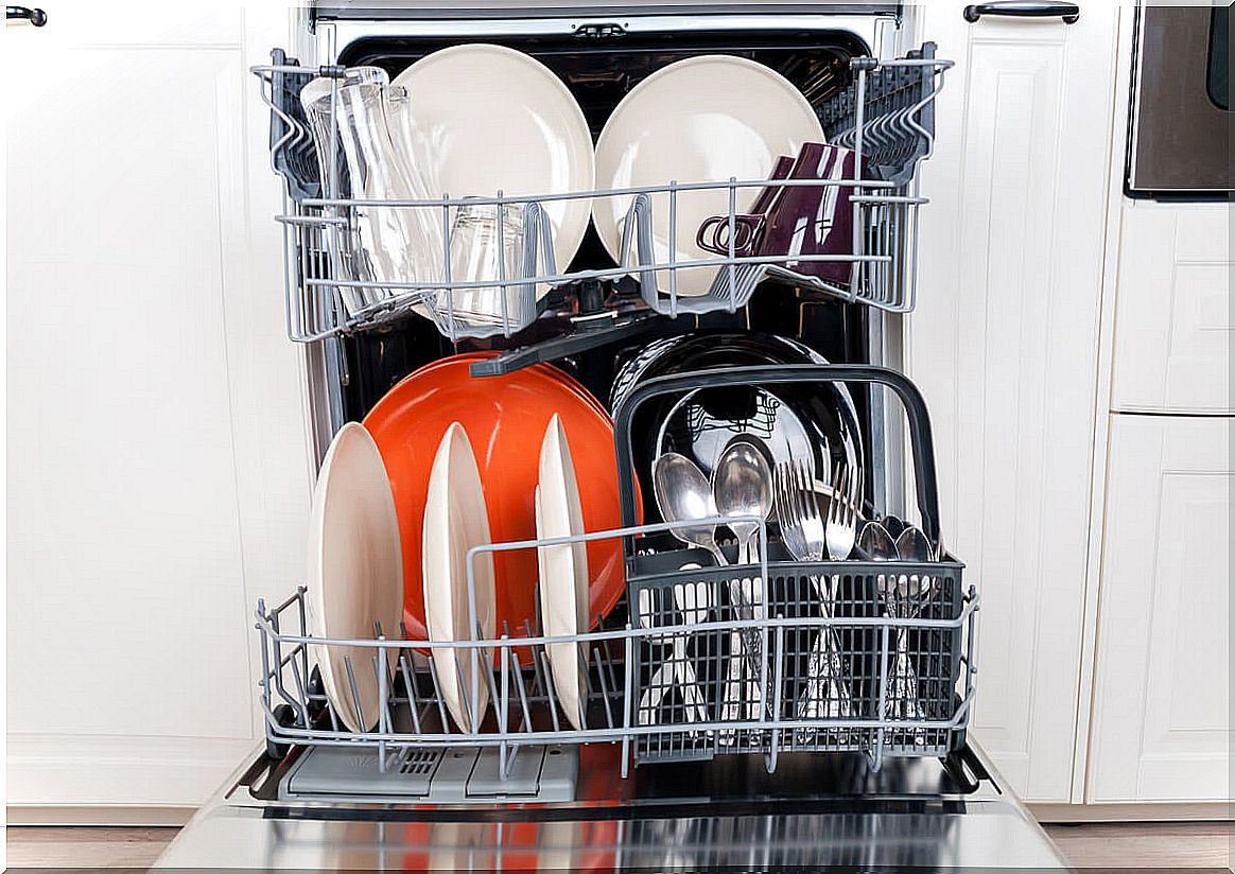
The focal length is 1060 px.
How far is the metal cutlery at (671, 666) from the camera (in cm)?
70.1
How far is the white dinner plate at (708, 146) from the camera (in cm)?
95.3
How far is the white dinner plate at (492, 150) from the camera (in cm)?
93.8
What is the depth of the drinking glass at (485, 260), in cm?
78.4
